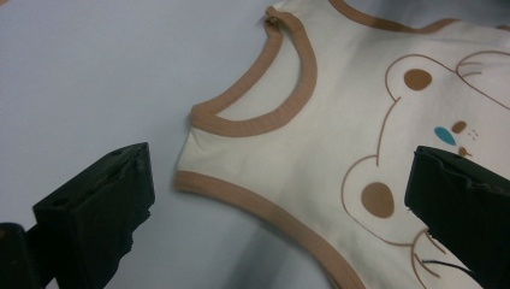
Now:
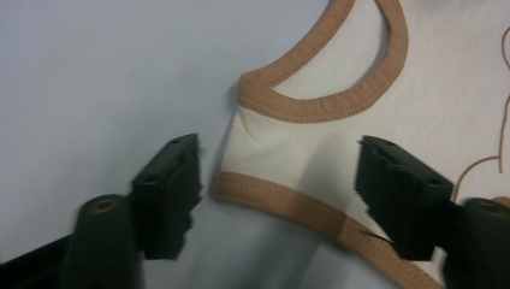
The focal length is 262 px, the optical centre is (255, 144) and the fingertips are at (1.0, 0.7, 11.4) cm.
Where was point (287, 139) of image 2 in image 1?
[226, 148]
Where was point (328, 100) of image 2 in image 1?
[255, 121]
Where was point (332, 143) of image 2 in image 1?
[257, 150]
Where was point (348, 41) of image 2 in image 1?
[273, 79]
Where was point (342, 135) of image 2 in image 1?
[265, 144]
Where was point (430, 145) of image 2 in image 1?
[328, 149]
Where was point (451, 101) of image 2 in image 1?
[346, 118]
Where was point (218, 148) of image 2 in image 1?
[176, 155]
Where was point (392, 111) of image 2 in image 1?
[302, 126]
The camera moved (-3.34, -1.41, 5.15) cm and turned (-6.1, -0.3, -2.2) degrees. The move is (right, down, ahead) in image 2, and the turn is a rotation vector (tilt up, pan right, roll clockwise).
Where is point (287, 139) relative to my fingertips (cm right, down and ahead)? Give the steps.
In image 1: (226, 148)
Lens distortion: small
Corrected for the turn = (226, 148) rotated by (6.1, 0.3, 2.2) degrees = (228, 119)
Parallax in x = 228 - 287 = -59 px
Pixels from centre = 228 - 255 = -27 px
Depth = (focal length × move right - pixels from centre × move ahead) / parallax = (262 × (-3.34) - (-27) × 5.15) / (-59) = (-875.08 - (-139.05)) / (-59) = -736.03 / (-59) = 12.5 cm
Right of the camera = (x - centre x) × depth / focal length = (287 - 255) × 12.5 / 262 = 1.5 cm
Down from the camera = (y - centre y) × depth / focal length = (139 - 144) × 12.5 / 262 = -0.2 cm
Offset = (right, down, depth) - fingertips = (1.5, -0.2, 12.5) - (1.0, 0.7, 11.4) = (0.5, -0.9, 1.1) cm
Between the fingers? maybe
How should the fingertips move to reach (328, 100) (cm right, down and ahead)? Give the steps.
In image 1: (255, 121)
Lens distortion: small
Corrected for the turn = (255, 121) rotated by (6.1, 0.3, 2.2) degrees = (258, 93)
Parallax in x = 258 - 328 = -70 px
Pixels from centre = 258 - 255 = 3 px
Depth = (focal length × move right - pixels from centre × move ahead) / parallax = (262 × (-3.34) - 3 × 5.15) / (-70) = (-875.08 - 15.45) / (-70) = -890.53 / (-70) = 12.7 cm
Right of the camera = (x - centre x) × depth / focal length = (328 - 255) × 12.7 / 262 = 3.5 cm
Down from the camera = (y - centre y) × depth / focal length = (100 - 144) × 12.7 / 262 = -2.1 cm
Offset = (right, down, depth) - fingertips = (3.5, -2.1, 12.7) - (1.0, 0.7, 11.4) = (2.5, -2.8, 1.3) cm
Between the fingers? no
